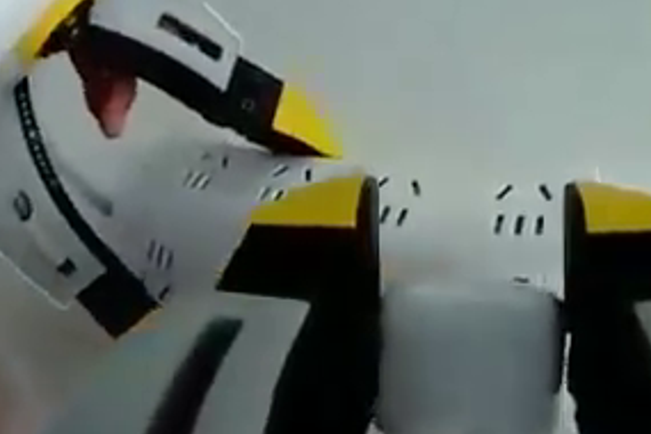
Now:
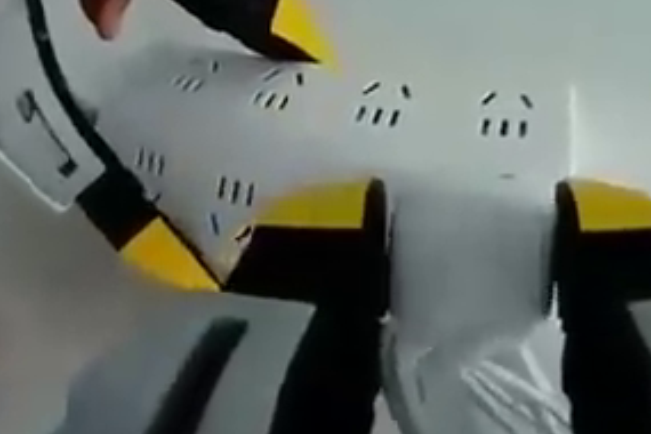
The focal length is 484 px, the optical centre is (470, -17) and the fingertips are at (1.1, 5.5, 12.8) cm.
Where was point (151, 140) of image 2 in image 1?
[161, 234]
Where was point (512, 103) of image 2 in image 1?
[529, 196]
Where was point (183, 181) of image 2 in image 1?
[189, 275]
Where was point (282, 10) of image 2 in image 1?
[284, 105]
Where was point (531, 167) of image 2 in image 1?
[547, 266]
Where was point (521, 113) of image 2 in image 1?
[539, 206]
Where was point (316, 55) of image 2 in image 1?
[324, 150]
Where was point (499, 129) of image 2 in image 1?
[513, 226]
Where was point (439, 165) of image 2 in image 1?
[448, 260]
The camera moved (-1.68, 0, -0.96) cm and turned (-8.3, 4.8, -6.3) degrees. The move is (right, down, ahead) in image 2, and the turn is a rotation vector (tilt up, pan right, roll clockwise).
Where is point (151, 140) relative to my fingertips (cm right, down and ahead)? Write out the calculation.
Same point in image 1: (161, 234)
Lens distortion: too large to triangulate
Depth by eye ≈ 16.6 cm
Right of the camera ≈ -13.6 cm
Down from the camera ≈ 6.7 cm
From the fingertips = (right, down, depth) − fingertips = (-13.6, 6.7, 16.6) − (1.1, 5.5, 12.8) = (-14.7, 1.2, 3.8) cm
Is that point where the fingertips would close? no
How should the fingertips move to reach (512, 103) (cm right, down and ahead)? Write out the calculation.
Same point in image 1: (529, 196)
Lens distortion: significant, but it mostly cancels in the depth
With the camera's turn undone = (529, 196) rotated by (8.3, -4.8, 6.3) degrees = (468, 119)
Disparity in x = 468 − 512 = -44 px
Pixels from centre = 468 − 470 = -2 px
Depth = (focal length × move right − pixels from centre × move ahead) ÷ disparity = (484 × (-1.68) − (-2) × (-0.96)) ÷ (-44) = (-813.12 − 1.92) ÷ (-44) = -815.04 ÷ (-44) = 18.5 cm
Right of the camera = (x − centre x) × depth ÷ focal length = (512 − 470) × 18.5 ÷ 484 = 1.6 cm
Down from the camera = (y − centre y) × depth ÷ focal length = (103 − (-17)) × 18.5 ÷ 484 = 4.6 cm
From the fingertips = (right, down, depth) − fingertips = (1.6, 4.6, 18.5) − (1.1, 5.5, 12.8) = (0.5, -0.9, 5.7) cm
Is that point where the fingertips would close? no
